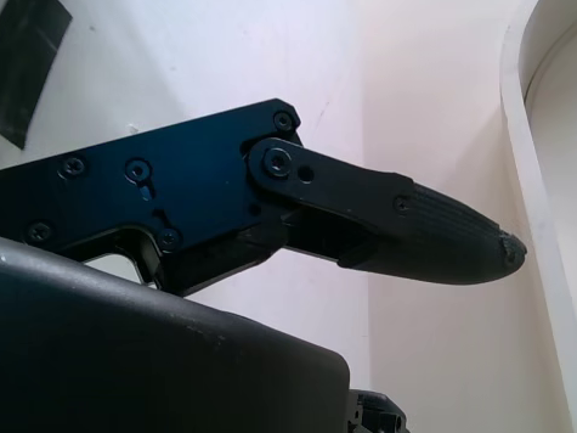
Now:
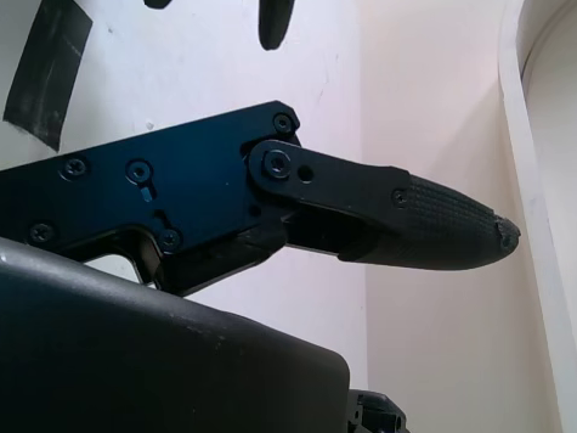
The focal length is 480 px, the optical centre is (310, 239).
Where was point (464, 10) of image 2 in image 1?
[466, 36]
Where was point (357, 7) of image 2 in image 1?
[359, 34]
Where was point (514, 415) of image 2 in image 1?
out of view
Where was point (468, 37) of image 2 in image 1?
[470, 62]
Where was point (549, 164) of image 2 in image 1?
[556, 189]
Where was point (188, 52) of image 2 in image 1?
[180, 60]
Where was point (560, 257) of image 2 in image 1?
[570, 284]
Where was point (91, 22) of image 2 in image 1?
[71, 17]
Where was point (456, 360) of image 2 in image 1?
[463, 393]
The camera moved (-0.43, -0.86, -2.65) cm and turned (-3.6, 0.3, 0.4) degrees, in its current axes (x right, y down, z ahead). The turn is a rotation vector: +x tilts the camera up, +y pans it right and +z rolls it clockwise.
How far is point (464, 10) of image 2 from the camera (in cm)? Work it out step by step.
In image 1: (466, 36)
Lens distortion: small
With the camera's turn undone = (466, 36) rotated by (3.6, -0.3, -0.4) degrees = (466, -1)
Parallax in y = -1 - 10 = -11 px
Pixels from centre = -1 - 239 = -240 px
Depth = (focal length * move down - pixels from centre * move ahead) / parallax = (480 * (-0.86) - (-240) * (-2.65)) / (-11) = (-412.8 - 636) / (-11) = -1048.8 / (-11) = 95.3 cm
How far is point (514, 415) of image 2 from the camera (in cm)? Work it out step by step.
In image 1: out of view, so can't triangulate
Depth by eye ≈ 67.2 cm
